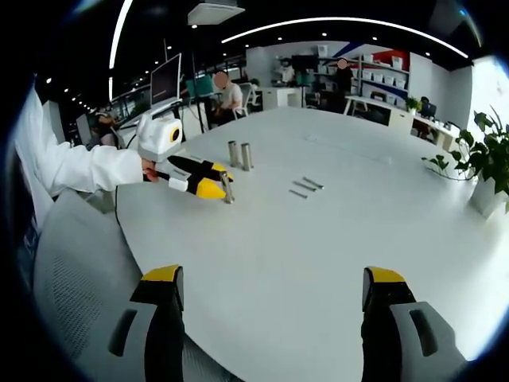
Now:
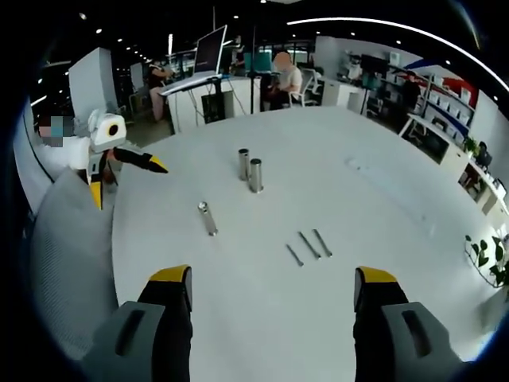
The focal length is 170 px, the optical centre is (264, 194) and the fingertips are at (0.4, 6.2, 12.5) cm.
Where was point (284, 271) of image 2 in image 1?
[293, 205]
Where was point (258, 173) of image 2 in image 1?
[248, 155]
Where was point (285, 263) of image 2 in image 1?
[292, 199]
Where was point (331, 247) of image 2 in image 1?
[320, 184]
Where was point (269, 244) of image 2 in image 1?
[275, 194]
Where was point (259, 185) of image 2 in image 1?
[250, 164]
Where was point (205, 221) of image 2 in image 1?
[225, 191]
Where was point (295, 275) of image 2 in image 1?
[302, 205]
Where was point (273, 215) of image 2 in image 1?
[269, 178]
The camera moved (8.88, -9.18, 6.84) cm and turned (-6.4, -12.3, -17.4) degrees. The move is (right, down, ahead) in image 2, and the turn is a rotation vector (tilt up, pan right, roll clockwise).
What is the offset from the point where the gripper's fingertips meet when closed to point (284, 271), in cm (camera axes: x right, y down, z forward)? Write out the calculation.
In image 1: (293, 205)
Lens distortion: too large to triangulate
Depth by eye ~ 21.0 cm
Right of the camera ~ 2.7 cm
Down from the camera ~ 10.3 cm
From the fingertips = (right, down, depth) - fingertips = (2.7, 10.3, 21.0) - (0.4, 6.2, 12.5) = (2.3, 4.1, 8.5) cm
Would closing now pinch that exact spot? no
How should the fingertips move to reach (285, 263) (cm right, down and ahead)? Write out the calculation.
In image 1: (292, 199)
Lens distortion: small
Without the rotation = (292, 199) rotated by (6.4, 12.3, 17.4) degrees = (331, 194)
Shift in y = 194 - 263 = -69 px
Pixels from centre = 194 - 194 = 0 px
Depth = (focal length * move down - pixels from centre * move ahead) / shift = (170 * (-9.18) - 0 * 6.84) / (-69) = (-1560.6 - 0) / (-69) = -1560.6 / (-69) = 22.6 cm
Right of the camera ~ 3.0 cm
Down from the camera ~ 9.7 cm
From the fingertips = (right, down, depth) - fingertips = (3.0, 9.7, 22.6) - (0.4, 6.2, 12.5) = (2.6, 3.5, 10.1) cm
Would closing now pinch that exact spot? no
